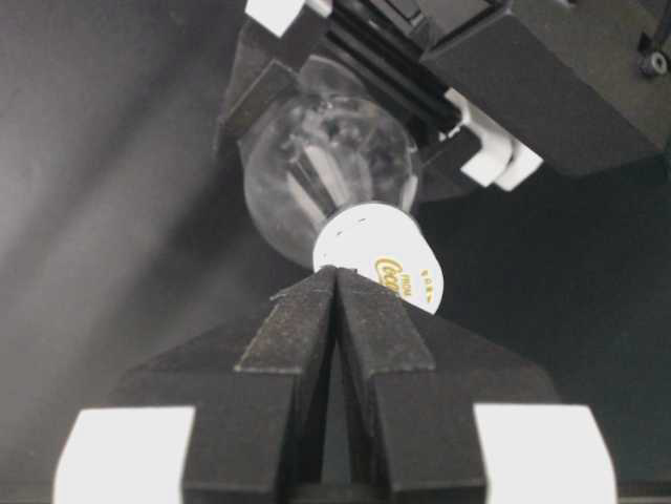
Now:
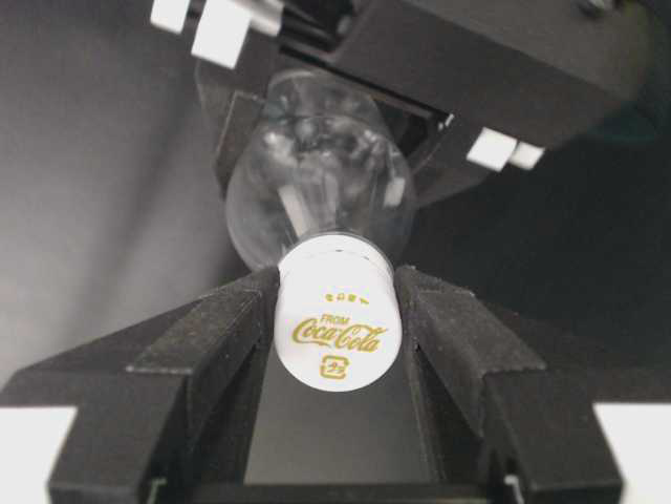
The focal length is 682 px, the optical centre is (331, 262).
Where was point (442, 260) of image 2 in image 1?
hidden
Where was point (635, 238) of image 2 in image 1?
[568, 277]
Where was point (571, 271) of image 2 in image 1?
[506, 296]
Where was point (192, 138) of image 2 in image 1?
[183, 90]
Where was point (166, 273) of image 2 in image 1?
[123, 219]
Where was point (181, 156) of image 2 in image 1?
[168, 106]
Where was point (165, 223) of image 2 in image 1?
[135, 168]
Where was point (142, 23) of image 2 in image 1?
out of view
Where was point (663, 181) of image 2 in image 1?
[602, 229]
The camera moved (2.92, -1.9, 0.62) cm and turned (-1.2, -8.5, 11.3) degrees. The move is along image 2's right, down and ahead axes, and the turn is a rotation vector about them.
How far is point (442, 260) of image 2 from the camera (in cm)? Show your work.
Same point in image 1: hidden, so can't triangulate
Depth ≈ 35.7 cm
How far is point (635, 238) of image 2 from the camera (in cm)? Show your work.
Same point in image 1: (568, 277)
Lens distortion: small
Corrected for the turn = (568, 277) rotated by (1.2, 8.5, -11.3) degrees = (685, 203)
Disparity in x = 685 - 635 = 50 px
Pixels from centre = 685 - 331 = 354 px
Depth = (focal length · move right - pixels from centre · move ahead) / disparity = (682 · 2.92 - 354 · 0.62) / 50 = (1991.44 - 219.48) / 50 = 1771.96 / 50 = 35.4 cm
